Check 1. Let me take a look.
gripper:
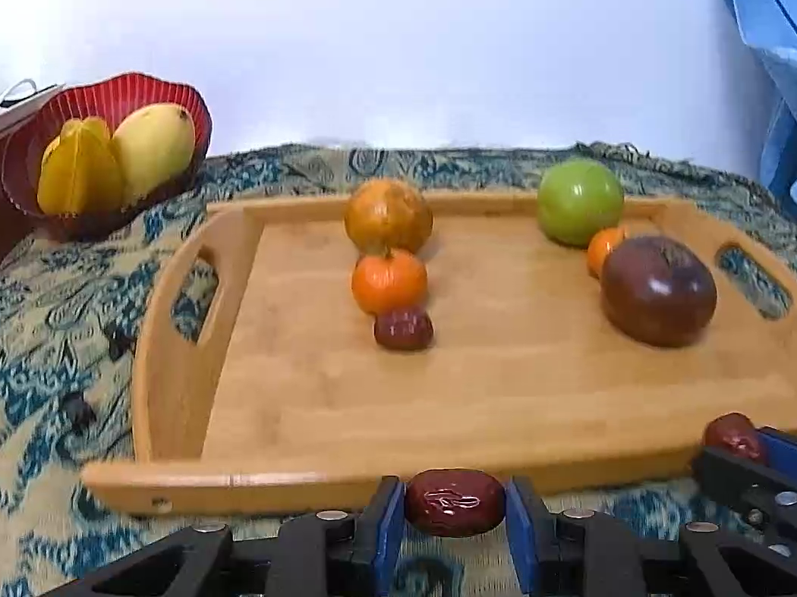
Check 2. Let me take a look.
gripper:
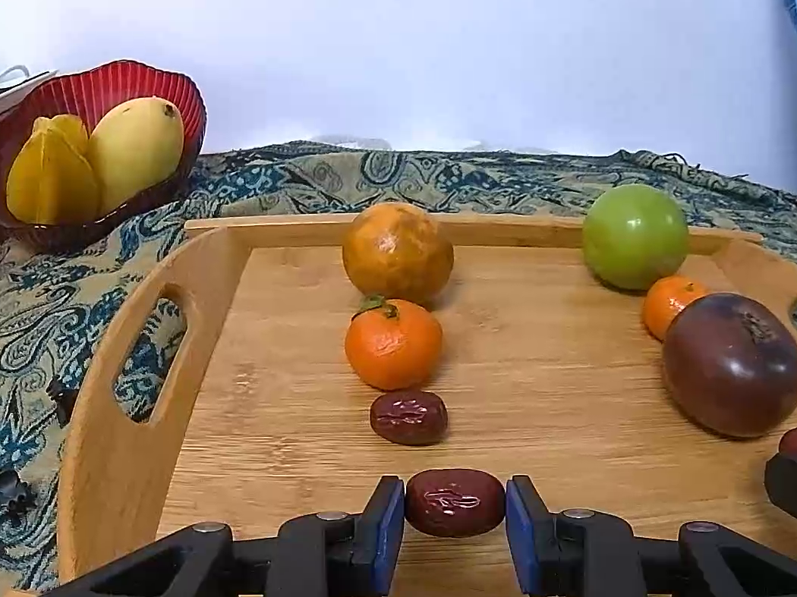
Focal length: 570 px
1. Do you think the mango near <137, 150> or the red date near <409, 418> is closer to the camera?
the red date
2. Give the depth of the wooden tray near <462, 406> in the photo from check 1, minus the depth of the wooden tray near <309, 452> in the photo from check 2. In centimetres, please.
4.5 centimeters
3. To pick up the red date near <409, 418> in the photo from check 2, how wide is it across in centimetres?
about 2.9 centimeters
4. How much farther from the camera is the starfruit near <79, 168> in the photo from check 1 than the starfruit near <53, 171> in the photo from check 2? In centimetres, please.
5.3 centimeters
